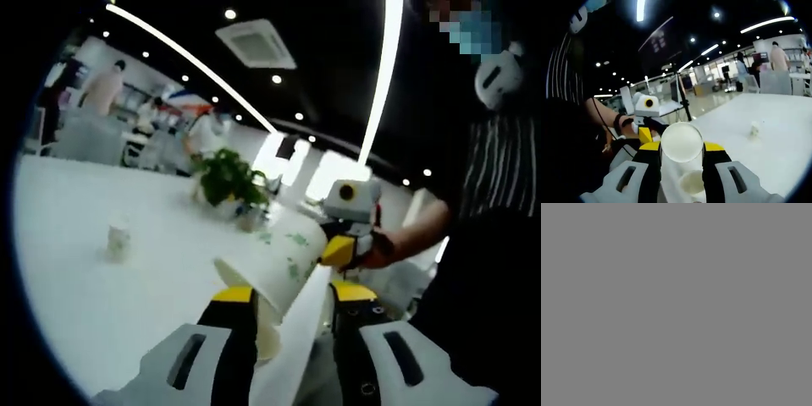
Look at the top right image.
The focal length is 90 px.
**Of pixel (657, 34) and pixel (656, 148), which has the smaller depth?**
It's pixel (656, 148).

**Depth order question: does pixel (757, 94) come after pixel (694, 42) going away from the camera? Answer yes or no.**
No.

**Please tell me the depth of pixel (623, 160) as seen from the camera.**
I'd say 22.3 centimeters.

